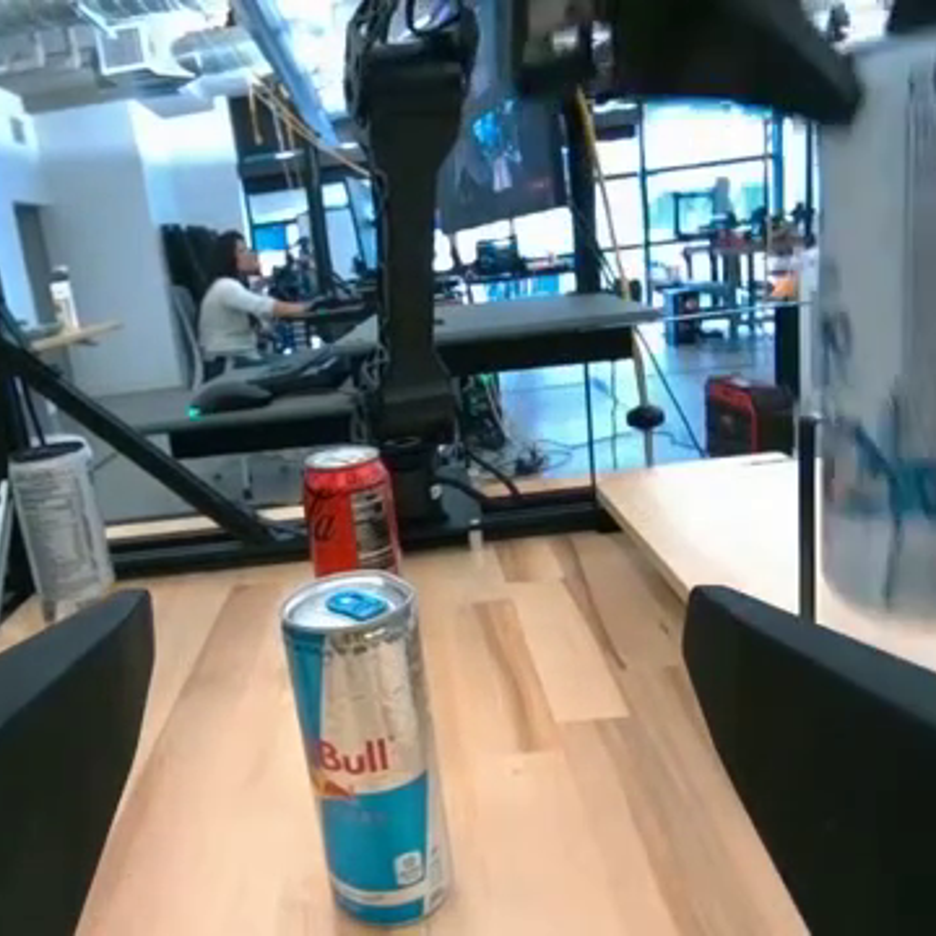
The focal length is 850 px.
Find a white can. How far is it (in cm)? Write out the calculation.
Location: (63, 531)
Opposite edges: (24, 536), (103, 520)
Apparent size = √((103 - 24)² + (536 - 520)²) = 81 px
Real size ≈ 5.6 cm
Distance = focal length × real size / apparent size = 850 × 5.6 / 81 = 58.8 cm
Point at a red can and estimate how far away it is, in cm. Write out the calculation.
Location: (347, 479)
Opposite edges: (309, 518), (394, 506)
Apparent size = √((394 - 309)² + (518 - 506)²) = 86 px
Real size ≈ 6.2 cm
Distance = focal length × real size / apparent size = 850 × 6.2 / 86 = 61.3 cm
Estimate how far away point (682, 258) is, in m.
4.538
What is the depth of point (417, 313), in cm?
69.1
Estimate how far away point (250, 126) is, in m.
4.881
